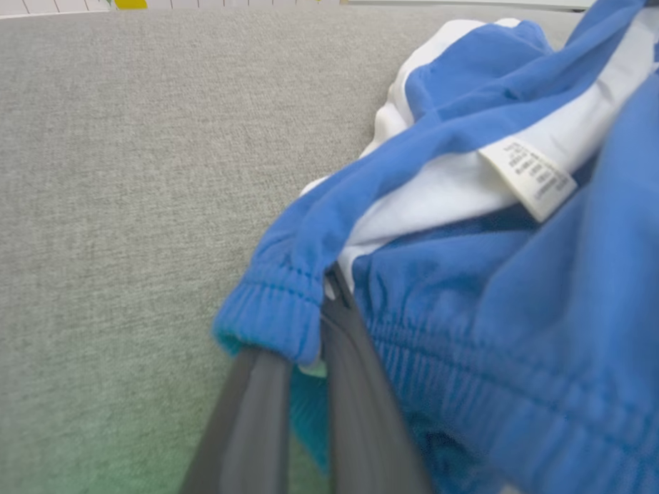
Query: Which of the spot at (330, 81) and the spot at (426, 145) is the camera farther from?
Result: The spot at (330, 81)
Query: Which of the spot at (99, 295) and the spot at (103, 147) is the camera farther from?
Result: The spot at (103, 147)
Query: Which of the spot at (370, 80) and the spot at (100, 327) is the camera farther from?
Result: The spot at (370, 80)
